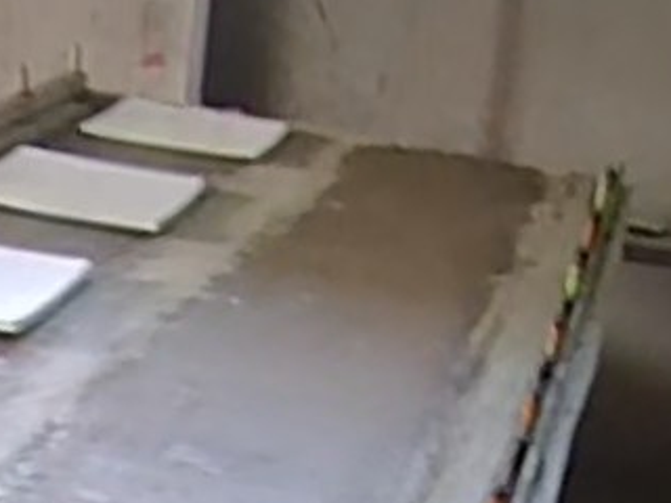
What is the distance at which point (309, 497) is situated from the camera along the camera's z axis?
42.94 inches

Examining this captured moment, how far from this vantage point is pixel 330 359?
52.63 inches

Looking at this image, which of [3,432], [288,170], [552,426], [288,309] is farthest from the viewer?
[288,170]

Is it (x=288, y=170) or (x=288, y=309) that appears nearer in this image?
(x=288, y=309)

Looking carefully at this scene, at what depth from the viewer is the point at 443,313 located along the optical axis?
4.858 feet

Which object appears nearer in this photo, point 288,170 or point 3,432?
point 3,432

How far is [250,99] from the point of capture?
2.594m

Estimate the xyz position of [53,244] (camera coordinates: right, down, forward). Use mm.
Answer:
(-313, -8, 1558)

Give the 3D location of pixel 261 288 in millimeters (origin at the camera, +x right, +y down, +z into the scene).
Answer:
(-80, 40, 1524)

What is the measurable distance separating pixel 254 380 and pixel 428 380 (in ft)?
0.538

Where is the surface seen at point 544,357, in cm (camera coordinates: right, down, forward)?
(19.2, 9.8, 132.8)

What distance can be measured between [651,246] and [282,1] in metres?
0.769

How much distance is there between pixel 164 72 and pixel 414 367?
4.398 feet

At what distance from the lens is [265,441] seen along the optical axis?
3.825ft

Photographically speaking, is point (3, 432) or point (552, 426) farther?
point (552, 426)

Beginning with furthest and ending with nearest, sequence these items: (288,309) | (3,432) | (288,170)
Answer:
1. (288,170)
2. (288,309)
3. (3,432)

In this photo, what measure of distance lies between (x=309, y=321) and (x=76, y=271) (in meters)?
0.250

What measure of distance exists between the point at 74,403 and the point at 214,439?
12.8cm

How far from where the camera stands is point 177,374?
4.177ft

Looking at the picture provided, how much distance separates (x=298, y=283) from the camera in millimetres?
1545

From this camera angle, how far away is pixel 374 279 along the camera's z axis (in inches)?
61.97

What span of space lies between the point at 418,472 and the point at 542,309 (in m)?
0.366

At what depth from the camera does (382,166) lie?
6.586ft
